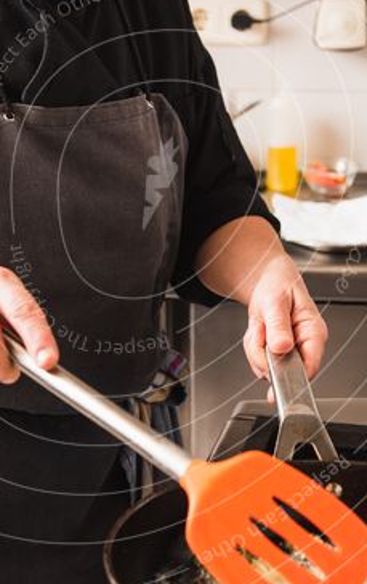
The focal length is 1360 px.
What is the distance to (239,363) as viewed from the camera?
68.2 inches

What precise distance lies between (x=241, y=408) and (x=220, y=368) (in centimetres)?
70

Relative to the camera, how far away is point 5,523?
1059 millimetres

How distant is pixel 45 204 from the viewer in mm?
1063

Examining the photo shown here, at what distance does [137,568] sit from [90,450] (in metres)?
0.33

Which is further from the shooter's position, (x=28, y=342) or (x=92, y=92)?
(x=92, y=92)

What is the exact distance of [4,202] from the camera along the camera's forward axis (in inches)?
40.8

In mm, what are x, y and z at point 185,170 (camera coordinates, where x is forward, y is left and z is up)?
(1165, -1, 104)

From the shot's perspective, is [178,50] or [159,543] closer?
[159,543]

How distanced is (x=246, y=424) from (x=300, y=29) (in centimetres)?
115

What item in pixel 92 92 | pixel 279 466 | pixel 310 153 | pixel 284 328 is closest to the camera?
pixel 279 466

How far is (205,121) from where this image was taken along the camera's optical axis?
1172 mm

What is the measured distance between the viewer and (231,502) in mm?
686

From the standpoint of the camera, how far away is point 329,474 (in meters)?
0.81

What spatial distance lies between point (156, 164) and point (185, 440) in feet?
2.30

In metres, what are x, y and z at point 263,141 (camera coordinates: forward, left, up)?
(1.99, -0.12, 0.22)

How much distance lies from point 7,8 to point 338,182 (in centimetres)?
97

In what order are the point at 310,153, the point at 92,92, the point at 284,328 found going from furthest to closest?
the point at 310,153, the point at 92,92, the point at 284,328

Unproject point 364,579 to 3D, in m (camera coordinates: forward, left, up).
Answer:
(0.69, -0.09, -0.14)

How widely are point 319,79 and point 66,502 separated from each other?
112 cm

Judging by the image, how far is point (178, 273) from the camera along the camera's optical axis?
119 cm

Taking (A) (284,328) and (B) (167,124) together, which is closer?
(A) (284,328)

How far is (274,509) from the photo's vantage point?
699mm
